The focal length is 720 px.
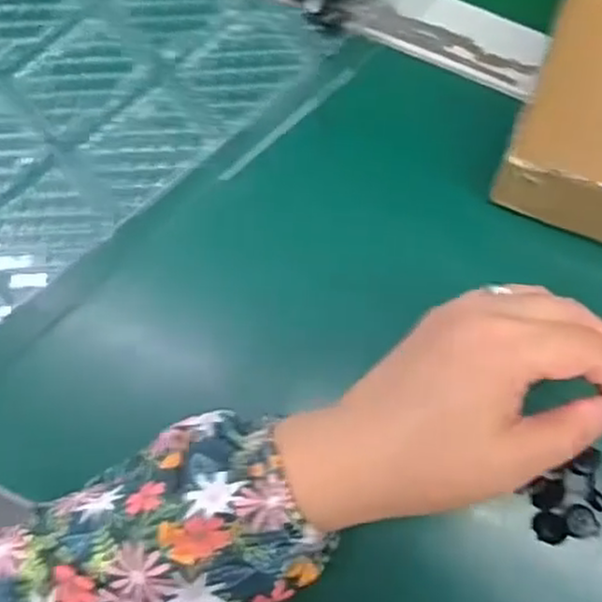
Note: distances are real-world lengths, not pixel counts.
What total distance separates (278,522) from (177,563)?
0.04 metres

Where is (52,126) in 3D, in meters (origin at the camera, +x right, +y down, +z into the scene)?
(-0.133, -0.095, 0.413)

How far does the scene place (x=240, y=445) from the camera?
278 millimetres

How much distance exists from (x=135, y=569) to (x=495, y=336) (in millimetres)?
156

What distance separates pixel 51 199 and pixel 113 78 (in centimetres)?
7.6

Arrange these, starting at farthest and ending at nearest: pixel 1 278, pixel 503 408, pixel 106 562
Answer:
pixel 1 278 > pixel 106 562 > pixel 503 408

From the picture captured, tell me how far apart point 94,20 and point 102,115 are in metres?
0.06

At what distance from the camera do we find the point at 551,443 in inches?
10.12

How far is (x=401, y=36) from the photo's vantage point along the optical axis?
41.0 cm

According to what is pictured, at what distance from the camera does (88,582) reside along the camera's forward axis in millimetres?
279

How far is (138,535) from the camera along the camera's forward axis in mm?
268

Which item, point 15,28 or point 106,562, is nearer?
point 106,562

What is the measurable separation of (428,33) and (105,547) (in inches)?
12.32

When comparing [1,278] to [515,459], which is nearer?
[515,459]

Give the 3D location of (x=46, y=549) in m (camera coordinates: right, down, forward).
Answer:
(-0.098, 0.097, 0.289)

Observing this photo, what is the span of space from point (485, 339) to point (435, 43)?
234mm

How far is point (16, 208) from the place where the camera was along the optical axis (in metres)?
0.40

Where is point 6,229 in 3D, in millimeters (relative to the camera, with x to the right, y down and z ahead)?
(-154, -37, 402)

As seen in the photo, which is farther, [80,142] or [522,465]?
[80,142]

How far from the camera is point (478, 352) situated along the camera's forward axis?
23.7cm

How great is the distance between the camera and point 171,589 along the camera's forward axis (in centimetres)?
27.0

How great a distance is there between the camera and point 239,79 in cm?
40.9

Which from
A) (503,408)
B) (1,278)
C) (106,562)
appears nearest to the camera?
(503,408)
